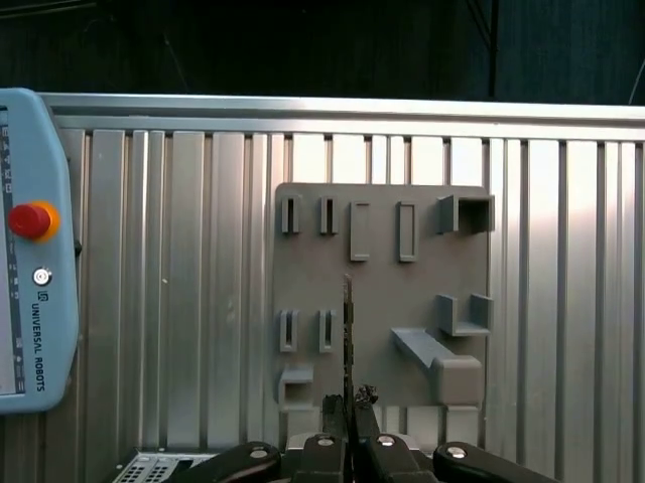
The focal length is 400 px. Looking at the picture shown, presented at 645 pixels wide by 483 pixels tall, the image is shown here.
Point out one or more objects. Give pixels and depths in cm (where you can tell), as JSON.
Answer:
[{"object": "pale blue teach pendant", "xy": [29, 282], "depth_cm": 35.4}, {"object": "ram", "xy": [349, 327]}, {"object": "grey fixture plate", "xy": [383, 292], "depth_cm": 39.0}]

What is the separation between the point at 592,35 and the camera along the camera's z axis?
4.189 feet

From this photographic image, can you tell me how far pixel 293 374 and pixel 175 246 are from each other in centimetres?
16.9

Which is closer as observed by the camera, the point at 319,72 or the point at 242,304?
the point at 242,304

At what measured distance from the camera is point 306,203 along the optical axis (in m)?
0.388

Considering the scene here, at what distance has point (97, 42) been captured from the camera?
1.195 meters

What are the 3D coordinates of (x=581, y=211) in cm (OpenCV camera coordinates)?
(26.3, -3.6, 40.1)

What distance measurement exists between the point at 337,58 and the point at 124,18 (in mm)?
657

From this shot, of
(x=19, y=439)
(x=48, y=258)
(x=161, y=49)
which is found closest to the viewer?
(x=48, y=258)

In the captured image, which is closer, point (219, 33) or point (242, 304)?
point (242, 304)

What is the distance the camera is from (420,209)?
0.391 meters

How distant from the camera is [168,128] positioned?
1.286 ft

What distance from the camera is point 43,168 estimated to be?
0.353 meters

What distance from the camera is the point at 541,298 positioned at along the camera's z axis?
39.9 centimetres

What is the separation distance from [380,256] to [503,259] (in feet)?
0.410

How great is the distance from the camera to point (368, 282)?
38.9cm

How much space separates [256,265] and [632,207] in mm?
385

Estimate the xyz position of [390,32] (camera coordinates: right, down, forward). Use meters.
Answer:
(0.213, -0.659, 1.218)
